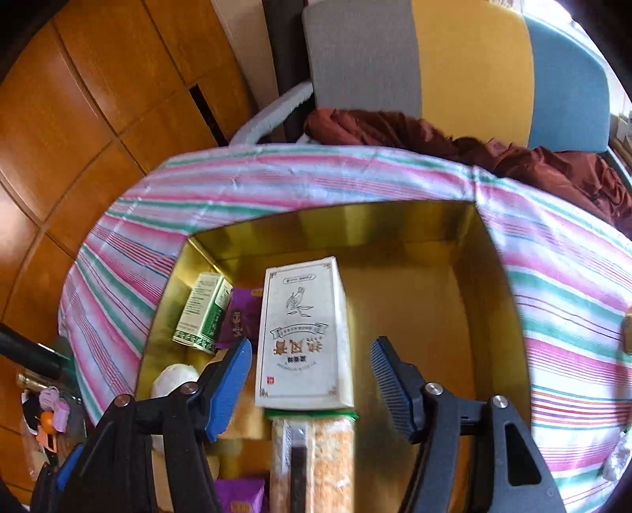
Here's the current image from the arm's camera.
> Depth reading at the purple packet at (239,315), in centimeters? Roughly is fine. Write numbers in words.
nineteen centimetres
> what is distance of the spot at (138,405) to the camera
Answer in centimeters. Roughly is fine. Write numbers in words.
six centimetres
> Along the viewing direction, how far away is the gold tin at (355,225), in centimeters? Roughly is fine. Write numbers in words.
twenty-one centimetres
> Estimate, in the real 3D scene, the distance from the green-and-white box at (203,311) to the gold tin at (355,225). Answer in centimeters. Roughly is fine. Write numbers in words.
fifteen centimetres
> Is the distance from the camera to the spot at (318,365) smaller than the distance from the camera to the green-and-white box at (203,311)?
yes
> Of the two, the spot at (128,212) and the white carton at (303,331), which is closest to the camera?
the white carton at (303,331)
